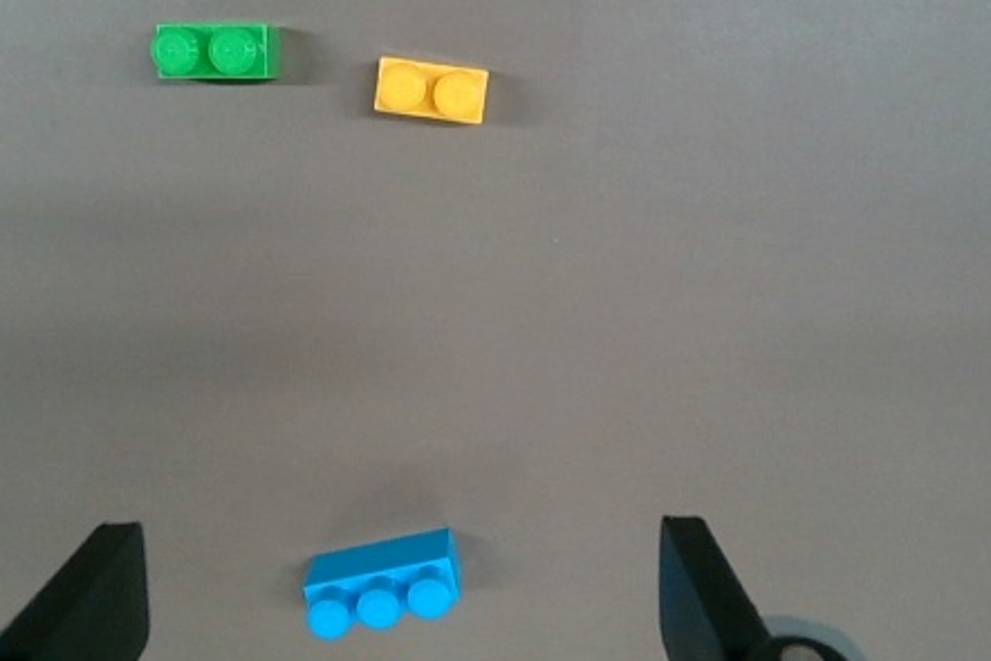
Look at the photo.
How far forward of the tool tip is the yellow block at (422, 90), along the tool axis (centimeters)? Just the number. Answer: 32.8
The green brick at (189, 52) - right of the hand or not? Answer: no
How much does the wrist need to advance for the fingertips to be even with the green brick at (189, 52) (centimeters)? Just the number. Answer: 32.3
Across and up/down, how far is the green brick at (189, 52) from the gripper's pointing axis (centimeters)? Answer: left 14.0; up 11.9
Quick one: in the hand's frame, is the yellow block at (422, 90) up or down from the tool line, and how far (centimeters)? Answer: up 9.8
